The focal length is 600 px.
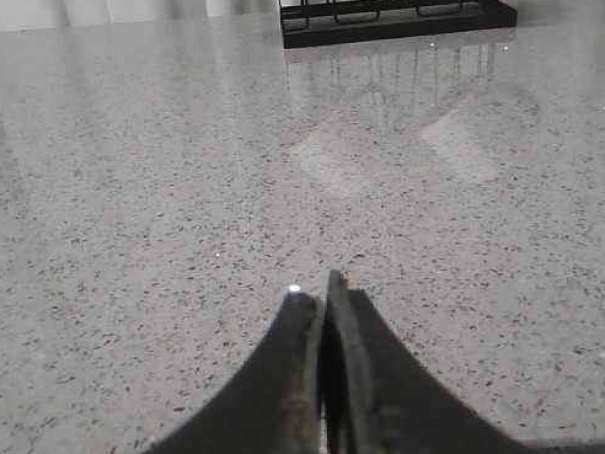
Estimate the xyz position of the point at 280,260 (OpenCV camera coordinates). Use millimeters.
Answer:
(-9, 14, 263)

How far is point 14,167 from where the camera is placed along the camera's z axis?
37.8 centimetres

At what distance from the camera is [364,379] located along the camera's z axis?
0.276 ft

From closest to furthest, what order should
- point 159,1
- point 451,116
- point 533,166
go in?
point 533,166 < point 451,116 < point 159,1

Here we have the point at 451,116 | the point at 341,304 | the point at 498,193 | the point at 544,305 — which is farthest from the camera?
the point at 451,116

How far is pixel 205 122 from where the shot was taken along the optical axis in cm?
41.8

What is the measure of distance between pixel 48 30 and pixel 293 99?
43.9cm

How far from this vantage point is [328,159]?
1.141 ft

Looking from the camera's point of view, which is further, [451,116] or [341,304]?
[451,116]

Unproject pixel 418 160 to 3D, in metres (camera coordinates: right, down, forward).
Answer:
(0.065, -0.037, 0.335)

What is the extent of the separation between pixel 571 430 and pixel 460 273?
3.11 inches

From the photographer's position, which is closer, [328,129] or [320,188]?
[320,188]

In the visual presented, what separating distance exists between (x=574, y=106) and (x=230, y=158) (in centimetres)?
22.2

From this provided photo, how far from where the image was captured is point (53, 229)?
1.002 feet

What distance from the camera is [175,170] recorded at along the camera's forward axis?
35.4cm

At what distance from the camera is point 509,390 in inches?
7.45

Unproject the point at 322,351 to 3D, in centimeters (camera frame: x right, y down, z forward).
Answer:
(0.4, 2.3, 11.2)

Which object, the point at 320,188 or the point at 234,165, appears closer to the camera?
the point at 320,188

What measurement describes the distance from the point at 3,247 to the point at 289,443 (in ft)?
0.875

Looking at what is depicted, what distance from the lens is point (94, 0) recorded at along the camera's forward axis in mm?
738

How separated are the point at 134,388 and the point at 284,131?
222 millimetres

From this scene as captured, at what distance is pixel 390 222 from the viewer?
0.920ft

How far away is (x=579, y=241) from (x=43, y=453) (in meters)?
0.214
